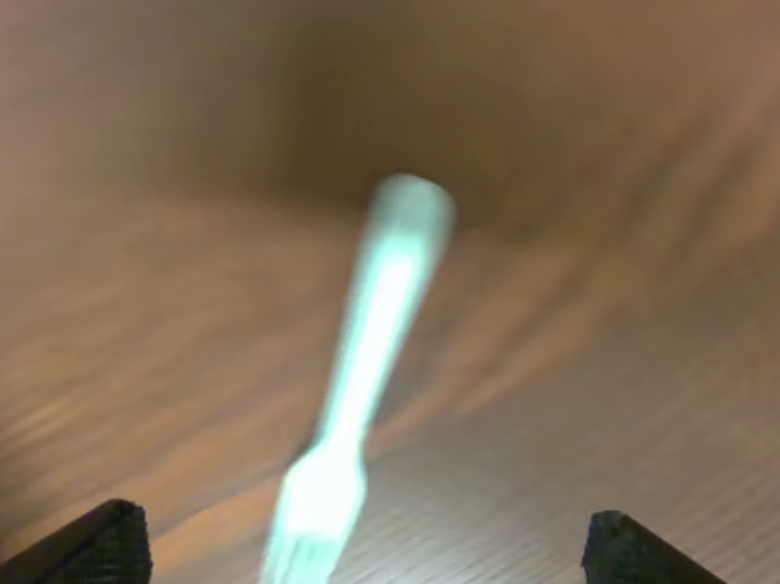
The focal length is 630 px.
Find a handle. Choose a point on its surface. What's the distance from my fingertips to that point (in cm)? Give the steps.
Where the fingertips would meet: pixel (360, 556), depth ≈ 9.5 cm
Handle: pixel (413, 205), depth ≈ 24.3 cm
Forward = object depth - fingertip depth = 24.3 - 9.5 = 14.8 cm
Right of the fingertips ≈ 2.0 cm
Down from the fingertips ≈ -8.1 cm
Straight-line distance = sqrt(forward^2 + right^2 + down^2) = sqrt(14.8^2 + 2.0^2 + (-8.1)^2) = 17.0 cm
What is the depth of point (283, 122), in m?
0.250
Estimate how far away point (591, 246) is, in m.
0.236
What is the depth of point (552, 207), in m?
0.238
